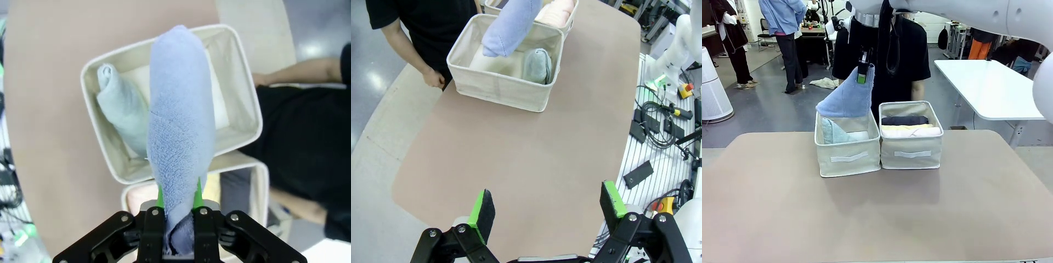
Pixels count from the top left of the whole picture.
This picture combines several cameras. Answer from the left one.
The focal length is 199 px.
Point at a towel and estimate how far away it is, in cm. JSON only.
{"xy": [178, 137], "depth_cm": 14.1}
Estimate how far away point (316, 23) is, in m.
1.414
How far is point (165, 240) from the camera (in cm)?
8.9
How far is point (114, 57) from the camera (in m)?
0.302
